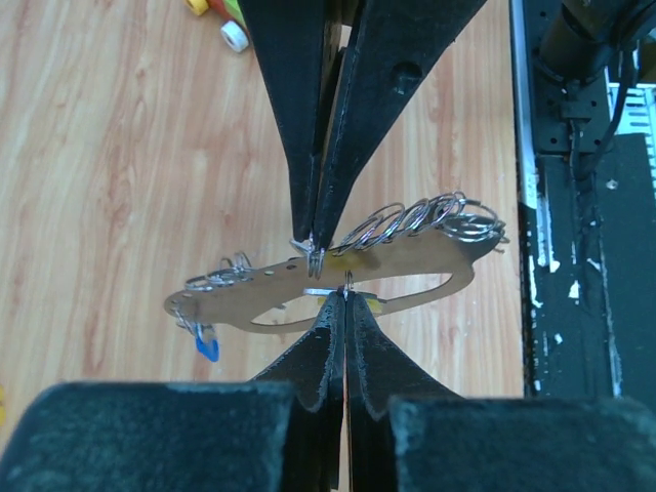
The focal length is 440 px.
The z-distance from the camera to the spot at pixel (147, 105) is 44.4 cm.
The spot at pixel (50, 200) lies at roughly 42.4 cm from the camera.
Out of the spot at pixel (380, 96) and the spot at pixel (293, 289), closest to the camera is the spot at pixel (380, 96).
The spot at pixel (237, 207) has a depth from the camera of 40.9 cm.
Between the spot at pixel (84, 136) and the spot at pixel (420, 47), the one closer to the camera is the spot at pixel (420, 47).
